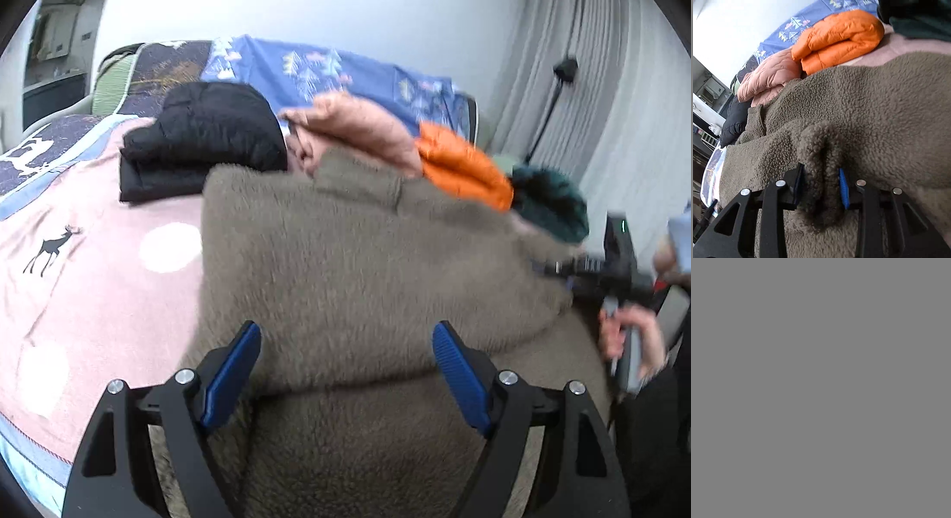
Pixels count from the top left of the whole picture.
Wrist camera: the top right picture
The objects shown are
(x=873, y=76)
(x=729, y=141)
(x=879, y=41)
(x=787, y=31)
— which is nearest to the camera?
(x=873, y=76)

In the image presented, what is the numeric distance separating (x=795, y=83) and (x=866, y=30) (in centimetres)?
20.8

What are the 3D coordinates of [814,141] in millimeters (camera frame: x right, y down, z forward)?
(-6, 11, 100)

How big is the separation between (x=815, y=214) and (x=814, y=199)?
0.017 meters

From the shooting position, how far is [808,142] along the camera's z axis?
100 mm

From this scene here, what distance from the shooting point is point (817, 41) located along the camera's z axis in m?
0.234

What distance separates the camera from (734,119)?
1.262 feet

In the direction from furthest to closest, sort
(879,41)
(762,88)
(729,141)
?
(729,141) > (762,88) > (879,41)

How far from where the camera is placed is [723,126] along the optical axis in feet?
1.315

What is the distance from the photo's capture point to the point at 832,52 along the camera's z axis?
0.809ft

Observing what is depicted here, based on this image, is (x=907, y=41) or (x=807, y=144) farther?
(x=907, y=41)

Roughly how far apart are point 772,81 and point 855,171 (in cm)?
31.4

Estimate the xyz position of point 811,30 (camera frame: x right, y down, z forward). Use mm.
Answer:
(-30, -270, 253)

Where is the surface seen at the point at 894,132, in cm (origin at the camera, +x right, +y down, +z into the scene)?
(6.8, 0.4, 10.1)

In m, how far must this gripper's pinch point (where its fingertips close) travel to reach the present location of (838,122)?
0.054

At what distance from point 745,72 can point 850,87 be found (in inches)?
62.98

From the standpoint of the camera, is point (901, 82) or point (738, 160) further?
point (738, 160)

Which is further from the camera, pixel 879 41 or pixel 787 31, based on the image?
pixel 787 31

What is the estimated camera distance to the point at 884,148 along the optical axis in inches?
3.98

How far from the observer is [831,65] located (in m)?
0.262

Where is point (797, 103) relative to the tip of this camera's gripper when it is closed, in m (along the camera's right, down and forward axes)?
(-0.045, -0.081, 0.083)

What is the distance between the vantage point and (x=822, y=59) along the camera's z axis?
0.869ft

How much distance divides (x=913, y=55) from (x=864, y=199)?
0.178m

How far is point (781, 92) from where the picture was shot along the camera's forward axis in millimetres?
298

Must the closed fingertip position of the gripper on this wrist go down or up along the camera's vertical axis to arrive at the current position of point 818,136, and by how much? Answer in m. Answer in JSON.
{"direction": "up", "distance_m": 0.031}

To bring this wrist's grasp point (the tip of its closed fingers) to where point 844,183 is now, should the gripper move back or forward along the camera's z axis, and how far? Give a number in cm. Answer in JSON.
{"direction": "back", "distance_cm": 4.6}

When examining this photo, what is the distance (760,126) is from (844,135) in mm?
237
